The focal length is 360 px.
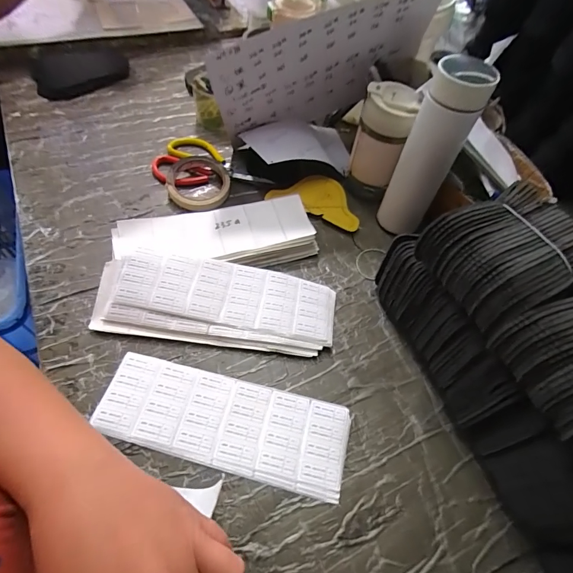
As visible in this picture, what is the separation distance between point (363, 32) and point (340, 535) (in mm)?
596

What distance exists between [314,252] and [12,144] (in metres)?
0.513

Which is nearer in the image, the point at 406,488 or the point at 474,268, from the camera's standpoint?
the point at 474,268

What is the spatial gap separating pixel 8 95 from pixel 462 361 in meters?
0.849

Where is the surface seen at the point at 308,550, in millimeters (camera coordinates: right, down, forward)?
(19, 236, 325)

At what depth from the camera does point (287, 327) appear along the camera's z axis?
16.94 inches

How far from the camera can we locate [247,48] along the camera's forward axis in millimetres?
442

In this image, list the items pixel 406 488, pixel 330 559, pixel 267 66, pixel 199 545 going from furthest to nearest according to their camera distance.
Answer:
pixel 267 66, pixel 406 488, pixel 330 559, pixel 199 545

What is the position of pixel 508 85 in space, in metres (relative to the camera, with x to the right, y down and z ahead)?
(0.391, -0.356, 0.642)

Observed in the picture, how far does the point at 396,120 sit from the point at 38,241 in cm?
49.8

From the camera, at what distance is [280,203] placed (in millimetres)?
532

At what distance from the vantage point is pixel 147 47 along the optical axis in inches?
30.75

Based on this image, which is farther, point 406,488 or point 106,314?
point 106,314

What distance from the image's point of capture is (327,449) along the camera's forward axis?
1.219 ft

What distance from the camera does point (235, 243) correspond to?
0.485 meters

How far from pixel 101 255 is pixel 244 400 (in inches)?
10.75

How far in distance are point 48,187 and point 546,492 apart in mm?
698

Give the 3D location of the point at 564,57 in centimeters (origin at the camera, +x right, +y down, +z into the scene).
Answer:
(42.5, -35.0, 55.4)

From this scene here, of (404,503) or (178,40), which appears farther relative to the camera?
(178,40)

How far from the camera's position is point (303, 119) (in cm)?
61.4

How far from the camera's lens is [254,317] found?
433mm

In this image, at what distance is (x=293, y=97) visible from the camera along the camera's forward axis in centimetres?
56.2

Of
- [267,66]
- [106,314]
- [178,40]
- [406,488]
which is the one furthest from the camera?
[178,40]
